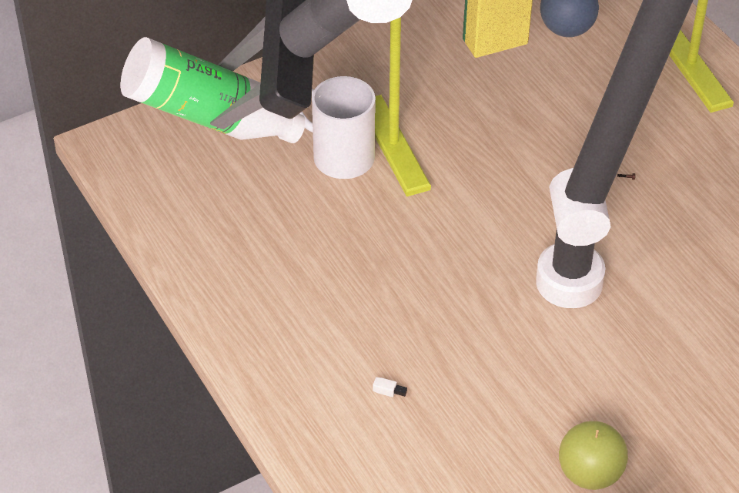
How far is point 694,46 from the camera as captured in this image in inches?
84.01

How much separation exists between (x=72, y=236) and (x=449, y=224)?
51.6 cm

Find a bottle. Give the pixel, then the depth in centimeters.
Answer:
(198, 92), 164.9 centimeters

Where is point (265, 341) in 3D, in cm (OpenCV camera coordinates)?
(-11.1, 10.2, 188.5)

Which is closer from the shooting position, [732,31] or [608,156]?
[608,156]

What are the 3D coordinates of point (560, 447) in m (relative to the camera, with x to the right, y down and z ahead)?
(0.189, 0.199, 1.751)

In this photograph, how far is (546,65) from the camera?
2171mm

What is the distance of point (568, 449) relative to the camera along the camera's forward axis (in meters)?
1.733

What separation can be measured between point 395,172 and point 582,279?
27.3cm

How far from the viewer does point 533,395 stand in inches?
72.40

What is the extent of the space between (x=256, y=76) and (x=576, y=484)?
0.695 m

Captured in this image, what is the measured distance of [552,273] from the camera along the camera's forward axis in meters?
1.904

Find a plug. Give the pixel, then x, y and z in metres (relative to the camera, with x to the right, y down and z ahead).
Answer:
(388, 387), at (0.020, 0.146, 1.830)

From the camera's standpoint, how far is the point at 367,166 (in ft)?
6.712

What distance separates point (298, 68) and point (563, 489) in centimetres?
51.2

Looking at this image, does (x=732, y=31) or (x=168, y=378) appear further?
(x=732, y=31)

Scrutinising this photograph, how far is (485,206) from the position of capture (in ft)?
6.613

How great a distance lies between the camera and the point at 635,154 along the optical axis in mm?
2071
